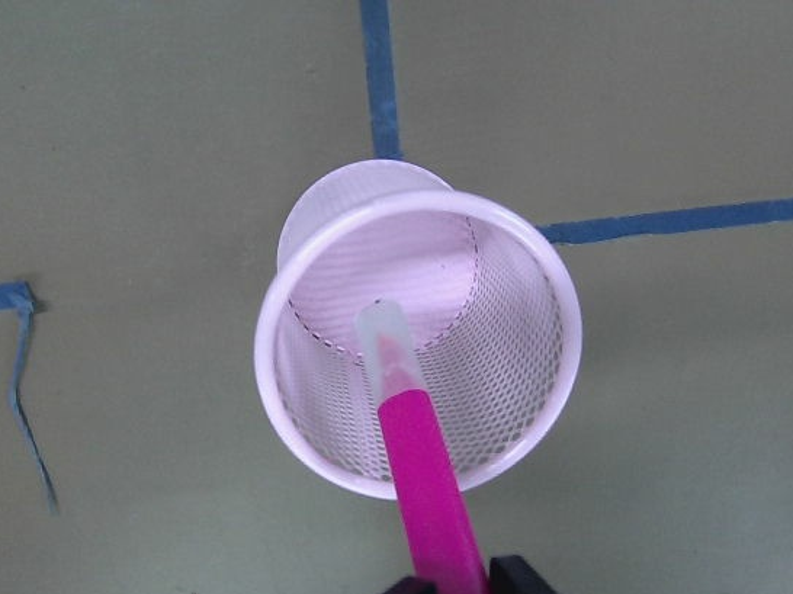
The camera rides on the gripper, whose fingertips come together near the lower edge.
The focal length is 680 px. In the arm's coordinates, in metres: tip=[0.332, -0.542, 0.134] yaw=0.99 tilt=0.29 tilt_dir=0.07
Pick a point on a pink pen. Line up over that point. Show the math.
Pink pen: at (439, 529)
Spot straight below the gripper: (378, 374)
Error right in the image ≈ -0.005 m (as if seen from straight overhead; perspective puts the point's pixel right of the landing spot)
Error up in the image ≈ 0.017 m (as if seen from straight overhead; perspective puts the point's pixel below the landing spot)
Image right, in the arm's axes = (cos(yaw), sin(yaw)) = (cos(0.99), sin(0.99)) = (0.549, 0.836)
Image up, in the arm's axes = (-sin(yaw), cos(yaw)) = (-0.836, 0.549)
Move = error right · image right + error up · image up = -0.005 · (0.549, 0.836) + 0.017 · (-0.836, 0.549) = (-0.017, 0.005) m
New position = tip + move = (0.332, -0.542) + (-0.017, 0.005) = (0.315, -0.537) m
Length of the move = √((-0.017)² + 0.005²) = 0.018 m
Lined up before the move (within 0.02 m)? 0.018 < 0.02, so yes
